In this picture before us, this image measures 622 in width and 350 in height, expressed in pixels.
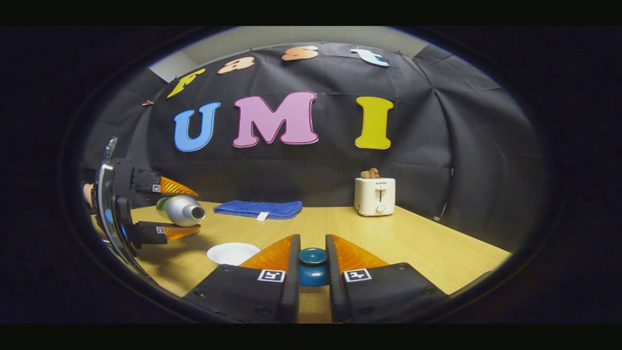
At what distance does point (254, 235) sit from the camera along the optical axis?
341mm

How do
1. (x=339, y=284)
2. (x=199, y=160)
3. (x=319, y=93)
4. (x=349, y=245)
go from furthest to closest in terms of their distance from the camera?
(x=199, y=160) → (x=319, y=93) → (x=349, y=245) → (x=339, y=284)

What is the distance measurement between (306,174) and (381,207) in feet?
1.11

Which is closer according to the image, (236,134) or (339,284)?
(339,284)

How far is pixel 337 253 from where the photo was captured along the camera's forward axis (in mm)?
101

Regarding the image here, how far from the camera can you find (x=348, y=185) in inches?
25.30

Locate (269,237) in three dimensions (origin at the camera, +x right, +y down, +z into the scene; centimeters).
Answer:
(-10.3, 14.2, 33.0)

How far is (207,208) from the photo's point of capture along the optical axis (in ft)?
1.80

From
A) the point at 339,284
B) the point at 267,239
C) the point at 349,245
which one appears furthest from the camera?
the point at 267,239

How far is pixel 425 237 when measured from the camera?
252mm

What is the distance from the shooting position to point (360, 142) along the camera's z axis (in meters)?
0.58

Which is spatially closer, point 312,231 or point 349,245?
point 349,245

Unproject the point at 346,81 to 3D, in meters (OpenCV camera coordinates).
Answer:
(0.164, -0.553, 0.481)

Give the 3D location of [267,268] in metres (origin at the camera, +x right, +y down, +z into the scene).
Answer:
(-0.028, 0.060, 0.077)

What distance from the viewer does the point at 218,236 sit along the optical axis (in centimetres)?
29.2

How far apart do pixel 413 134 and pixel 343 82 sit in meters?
0.43

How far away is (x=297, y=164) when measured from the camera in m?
0.61

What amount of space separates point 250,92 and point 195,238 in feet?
2.28

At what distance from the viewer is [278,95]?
0.51 metres

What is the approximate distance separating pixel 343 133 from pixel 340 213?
369mm

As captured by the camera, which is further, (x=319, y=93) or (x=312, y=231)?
(x=319, y=93)

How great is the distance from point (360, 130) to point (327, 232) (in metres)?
0.48

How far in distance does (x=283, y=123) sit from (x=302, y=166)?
0.742ft
